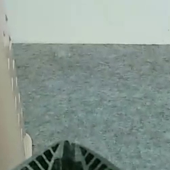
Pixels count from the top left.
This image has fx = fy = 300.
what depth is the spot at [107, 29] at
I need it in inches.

I'd estimate 18.0 in.

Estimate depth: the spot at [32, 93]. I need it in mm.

Around 361 mm.

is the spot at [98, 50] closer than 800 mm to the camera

Yes

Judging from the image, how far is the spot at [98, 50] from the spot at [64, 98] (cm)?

Estimated: 12.4 cm.

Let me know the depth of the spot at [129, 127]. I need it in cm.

The spot at [129, 127] sits about 30.9 cm away.

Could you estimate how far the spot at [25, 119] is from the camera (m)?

It's roughly 0.323 m from the lens.

